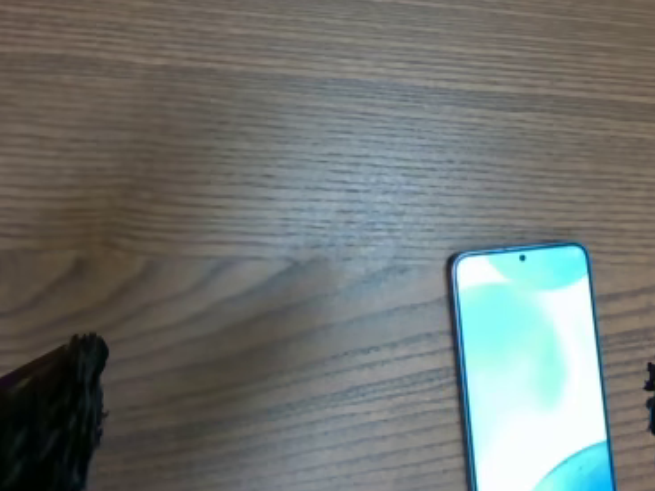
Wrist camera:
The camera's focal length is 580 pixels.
Q1. How far does the TCP still need to travel forward to reach the level of the phone?
A1. 6 inches

Q2. distance left right from fingers to the phone?
A2. 3 inches right

